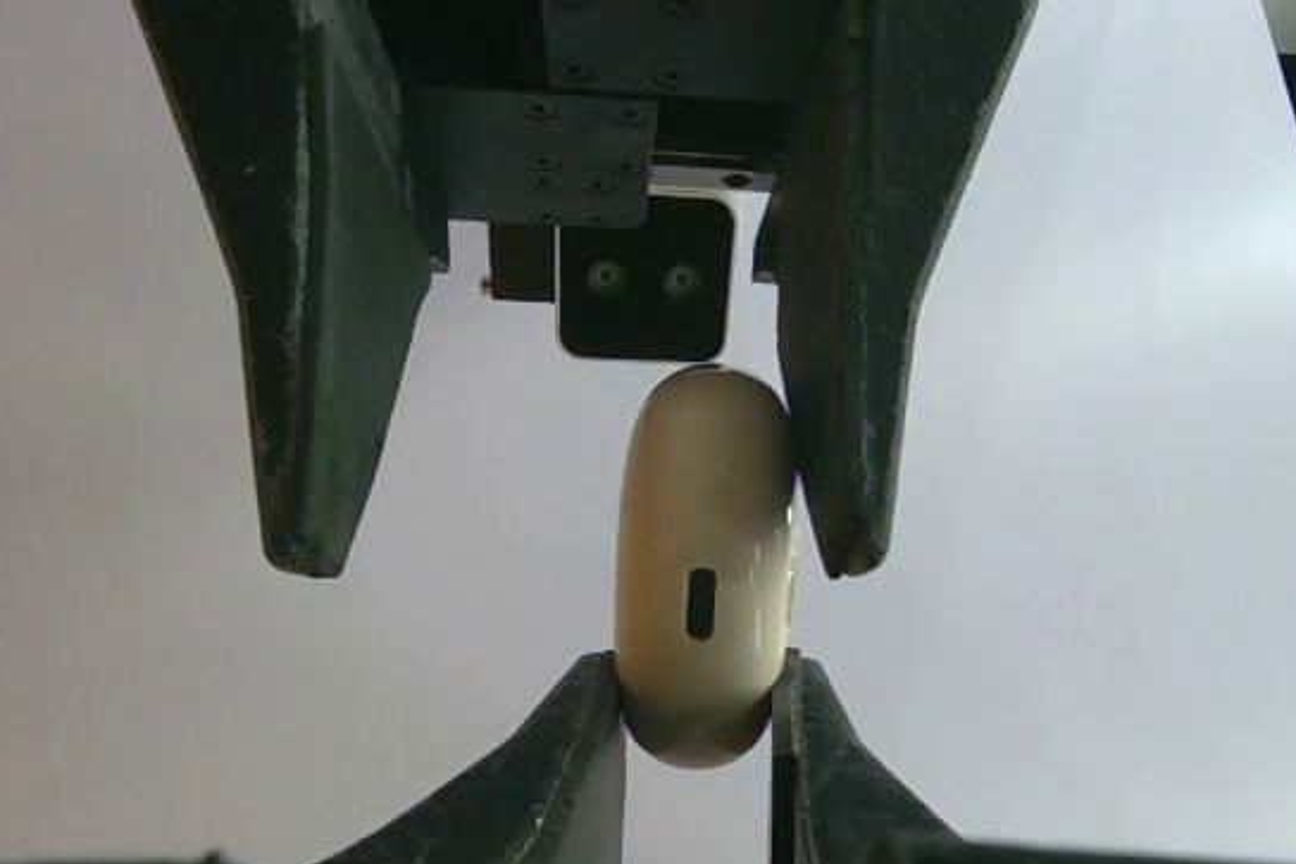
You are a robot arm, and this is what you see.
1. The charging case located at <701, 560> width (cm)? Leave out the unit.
2.2
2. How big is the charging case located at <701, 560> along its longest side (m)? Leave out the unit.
0.051
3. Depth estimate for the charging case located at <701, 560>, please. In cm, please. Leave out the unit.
12.4
